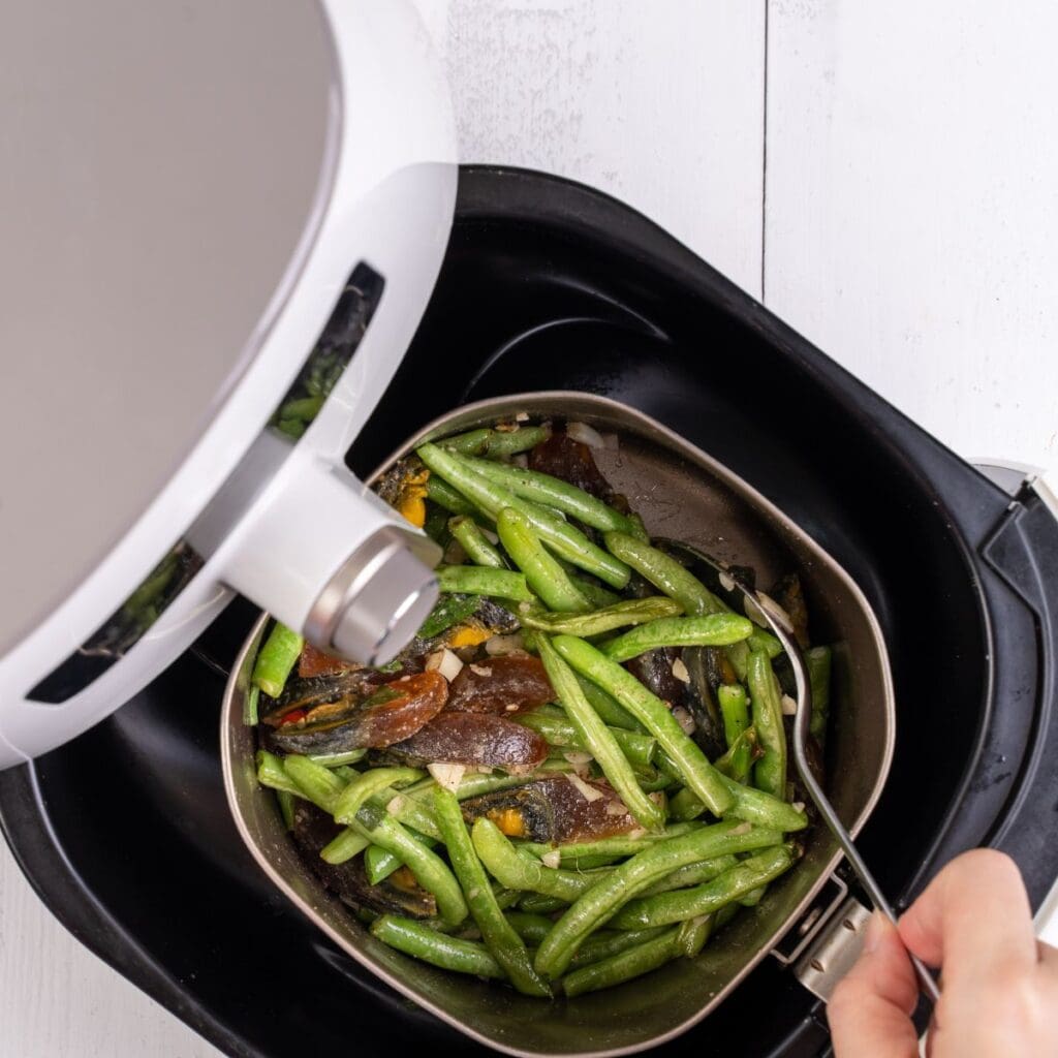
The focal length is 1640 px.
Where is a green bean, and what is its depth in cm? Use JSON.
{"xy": [640, 881], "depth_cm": 48.1}
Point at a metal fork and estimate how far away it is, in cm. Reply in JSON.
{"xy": [800, 743], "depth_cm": 48.1}
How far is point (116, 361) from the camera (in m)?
0.348
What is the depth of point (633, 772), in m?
0.490
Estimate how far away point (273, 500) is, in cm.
35.9
